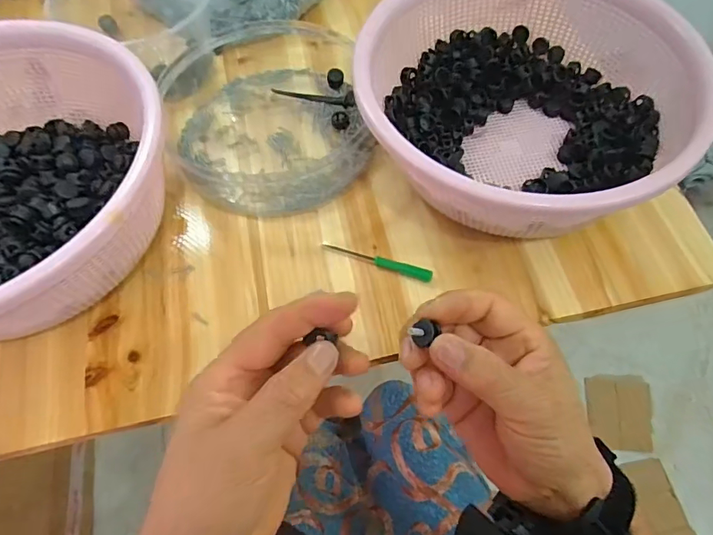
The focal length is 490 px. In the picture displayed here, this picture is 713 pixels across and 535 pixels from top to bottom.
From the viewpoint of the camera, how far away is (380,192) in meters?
0.459

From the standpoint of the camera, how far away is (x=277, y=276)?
422 millimetres

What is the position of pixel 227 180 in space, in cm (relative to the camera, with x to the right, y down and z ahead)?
(-11.9, -8.1, 47.7)

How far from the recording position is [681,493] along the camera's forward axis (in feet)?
3.256

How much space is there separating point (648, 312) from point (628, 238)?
96.1 centimetres

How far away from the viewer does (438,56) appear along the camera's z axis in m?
0.482

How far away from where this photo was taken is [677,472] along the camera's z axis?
1.013 metres

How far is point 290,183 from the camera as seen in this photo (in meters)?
0.461

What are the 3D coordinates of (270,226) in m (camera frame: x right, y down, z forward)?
(-0.075, -0.036, 0.447)

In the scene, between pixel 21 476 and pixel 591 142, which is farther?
pixel 21 476

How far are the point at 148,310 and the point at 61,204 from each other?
102 mm

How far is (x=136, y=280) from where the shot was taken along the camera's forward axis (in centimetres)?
42.9

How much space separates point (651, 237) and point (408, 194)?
219 millimetres

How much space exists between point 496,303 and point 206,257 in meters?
0.277

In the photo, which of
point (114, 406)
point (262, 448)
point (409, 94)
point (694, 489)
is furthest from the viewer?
point (694, 489)

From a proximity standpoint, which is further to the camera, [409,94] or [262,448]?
[409,94]

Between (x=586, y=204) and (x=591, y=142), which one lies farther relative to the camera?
(x=591, y=142)

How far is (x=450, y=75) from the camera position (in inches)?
19.01

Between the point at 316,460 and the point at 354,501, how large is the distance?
7.1cm

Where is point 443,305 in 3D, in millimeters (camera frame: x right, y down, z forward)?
(44, 19, 241)

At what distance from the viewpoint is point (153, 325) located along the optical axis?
16.09 inches

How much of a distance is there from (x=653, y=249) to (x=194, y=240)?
40.0 centimetres

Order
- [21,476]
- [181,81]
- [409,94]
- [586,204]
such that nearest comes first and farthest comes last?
[586,204]
[409,94]
[181,81]
[21,476]
